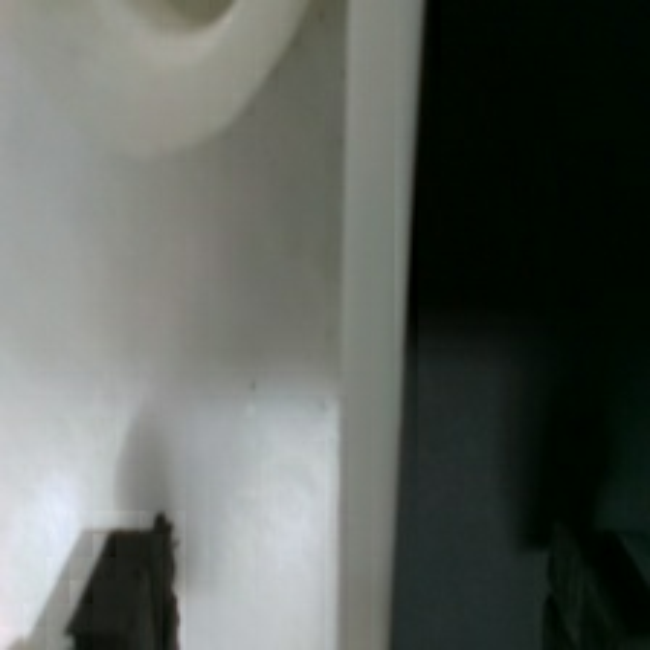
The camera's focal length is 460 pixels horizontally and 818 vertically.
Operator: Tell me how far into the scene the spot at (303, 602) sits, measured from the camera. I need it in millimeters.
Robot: 99 mm
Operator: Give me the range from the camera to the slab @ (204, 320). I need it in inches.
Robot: 3.4 in
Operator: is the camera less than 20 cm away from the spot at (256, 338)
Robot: yep
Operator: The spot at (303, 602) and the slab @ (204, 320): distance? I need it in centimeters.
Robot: 4.1 cm
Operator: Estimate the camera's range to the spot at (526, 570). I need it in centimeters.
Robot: 9.6 cm
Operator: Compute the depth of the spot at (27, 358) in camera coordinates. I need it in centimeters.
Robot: 8.8 cm
